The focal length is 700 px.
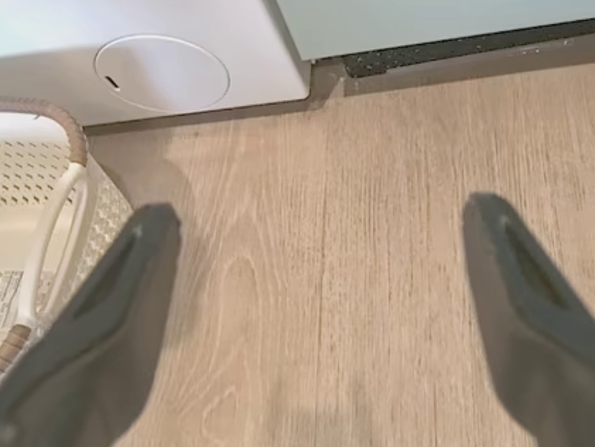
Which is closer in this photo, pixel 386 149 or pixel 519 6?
pixel 519 6

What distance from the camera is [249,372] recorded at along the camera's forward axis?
52.9 cm

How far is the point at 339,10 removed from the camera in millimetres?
477

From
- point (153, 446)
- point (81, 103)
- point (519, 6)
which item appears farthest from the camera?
point (81, 103)

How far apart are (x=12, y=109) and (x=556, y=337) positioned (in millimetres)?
511

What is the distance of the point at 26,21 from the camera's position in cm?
50.3

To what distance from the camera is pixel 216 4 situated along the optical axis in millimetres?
476

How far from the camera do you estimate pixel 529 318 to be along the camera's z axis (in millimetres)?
85

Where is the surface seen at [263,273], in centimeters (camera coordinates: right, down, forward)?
(-2.7, 3.8, 55.9)

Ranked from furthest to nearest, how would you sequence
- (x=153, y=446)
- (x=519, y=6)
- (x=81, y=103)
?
(x=81, y=103)
(x=153, y=446)
(x=519, y=6)

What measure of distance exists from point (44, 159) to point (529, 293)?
1.780 ft

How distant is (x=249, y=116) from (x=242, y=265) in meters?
0.143

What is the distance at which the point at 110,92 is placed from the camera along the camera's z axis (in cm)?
58.7

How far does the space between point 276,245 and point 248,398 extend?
11.8 cm

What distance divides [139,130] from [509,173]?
0.340m

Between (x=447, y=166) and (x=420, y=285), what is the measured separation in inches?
3.96

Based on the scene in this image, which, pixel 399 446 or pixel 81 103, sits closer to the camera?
pixel 399 446

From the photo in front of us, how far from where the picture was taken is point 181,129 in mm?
643

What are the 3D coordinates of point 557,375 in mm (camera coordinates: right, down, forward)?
(30, 17, 81)

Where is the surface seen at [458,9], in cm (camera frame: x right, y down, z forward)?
(11.3, -15.0, 46.9)

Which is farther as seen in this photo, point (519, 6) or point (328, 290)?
point (328, 290)

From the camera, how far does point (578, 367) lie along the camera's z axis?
3.14 inches

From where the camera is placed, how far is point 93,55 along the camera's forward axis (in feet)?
1.761
